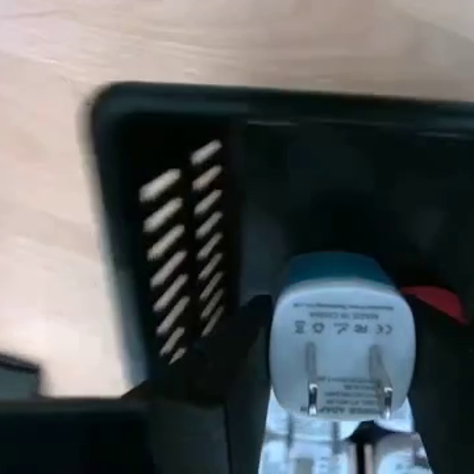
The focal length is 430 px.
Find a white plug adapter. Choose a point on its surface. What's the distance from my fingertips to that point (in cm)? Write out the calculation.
Where the fingertips would meet: pixel (333, 314), depth: about 10.9 cm
White plug adapter: pixel (336, 335), depth: about 8.9 cm
Ahead = object depth - fingertip depth = 8.9 - 10.9 = -2.0 cm
Right of the fingertips: about -0.1 cm
Down from the fingertips: about 0.1 cm
Straight-line distance = sqrt(ahead^2 + right^2 + down^2) = sqrt((-2.0)^2 + (-0.1)^2 + 0.1^2) = 2.0 cm
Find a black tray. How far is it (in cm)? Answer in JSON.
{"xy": [186, 132], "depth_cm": 9.8}
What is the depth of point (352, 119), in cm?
7.0
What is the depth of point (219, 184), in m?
0.12
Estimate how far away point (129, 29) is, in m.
0.11
